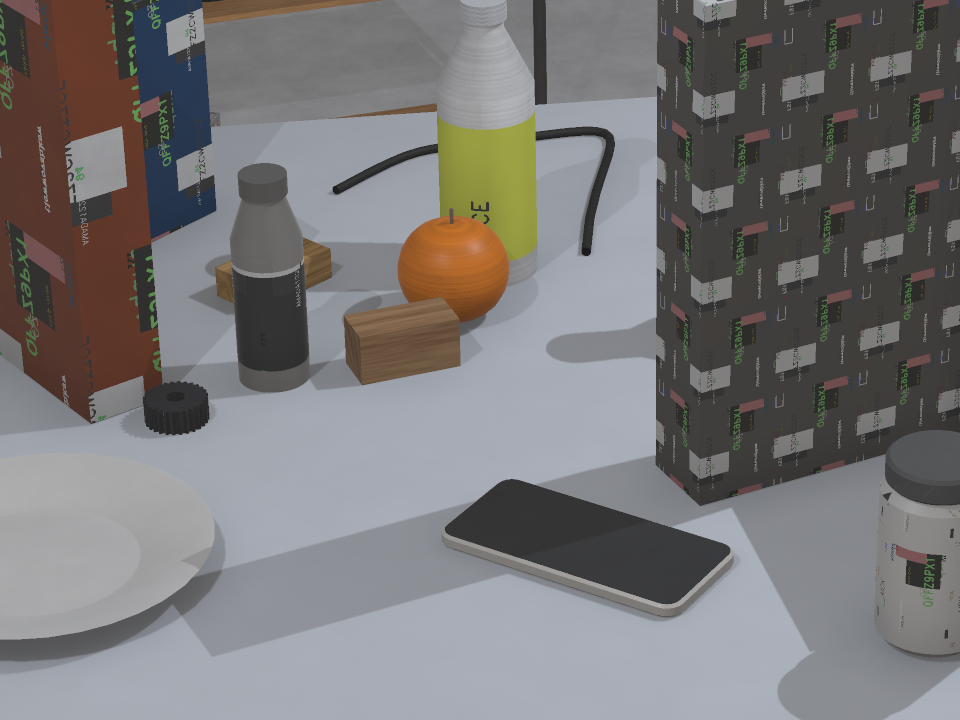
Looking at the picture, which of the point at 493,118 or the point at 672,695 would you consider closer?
the point at 672,695

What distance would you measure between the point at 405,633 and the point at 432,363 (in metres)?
0.298

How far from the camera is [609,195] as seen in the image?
2.212 meters

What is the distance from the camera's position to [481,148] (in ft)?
6.704

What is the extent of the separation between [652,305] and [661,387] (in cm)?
22.0

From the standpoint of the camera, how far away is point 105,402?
1943 millimetres

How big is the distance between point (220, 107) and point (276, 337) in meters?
1.935

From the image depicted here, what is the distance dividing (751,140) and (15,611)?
48.2 centimetres

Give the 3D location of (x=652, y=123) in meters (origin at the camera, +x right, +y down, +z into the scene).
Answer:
(0.126, -0.173, 2.318)

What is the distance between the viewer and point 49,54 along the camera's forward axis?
1.833 metres

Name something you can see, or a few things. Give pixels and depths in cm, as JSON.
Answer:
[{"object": "block", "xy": [402, 340], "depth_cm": 197.5}, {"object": "bottle", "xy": [489, 134], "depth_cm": 203.9}]

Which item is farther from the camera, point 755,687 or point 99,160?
point 99,160

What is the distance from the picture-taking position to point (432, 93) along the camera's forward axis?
3881mm

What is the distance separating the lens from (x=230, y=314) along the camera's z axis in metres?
2.068

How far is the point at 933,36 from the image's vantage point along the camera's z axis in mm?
1770

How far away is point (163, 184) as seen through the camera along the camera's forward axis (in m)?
2.154

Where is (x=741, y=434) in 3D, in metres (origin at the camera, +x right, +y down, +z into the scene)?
(0.151, 0.043, 1.832)

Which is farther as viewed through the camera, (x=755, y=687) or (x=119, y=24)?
(x=119, y=24)
